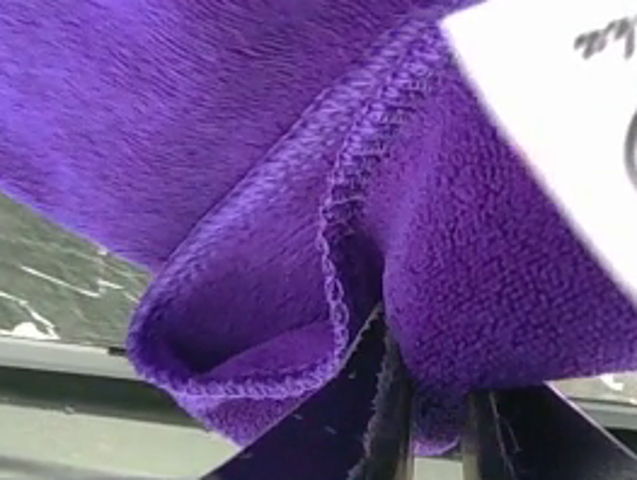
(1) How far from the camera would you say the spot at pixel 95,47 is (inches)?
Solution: Depth: 5.5 inches.
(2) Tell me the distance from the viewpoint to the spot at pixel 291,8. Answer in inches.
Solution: Maybe 4.9 inches.
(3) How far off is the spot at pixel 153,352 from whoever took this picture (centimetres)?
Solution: That's 16.6 centimetres.
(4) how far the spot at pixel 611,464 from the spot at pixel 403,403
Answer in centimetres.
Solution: Straight line: 3.5 centimetres.
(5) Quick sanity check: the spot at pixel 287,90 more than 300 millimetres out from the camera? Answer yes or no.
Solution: no
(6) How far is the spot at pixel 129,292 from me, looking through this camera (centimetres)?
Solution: Roughly 21.6 centimetres from the viewpoint.
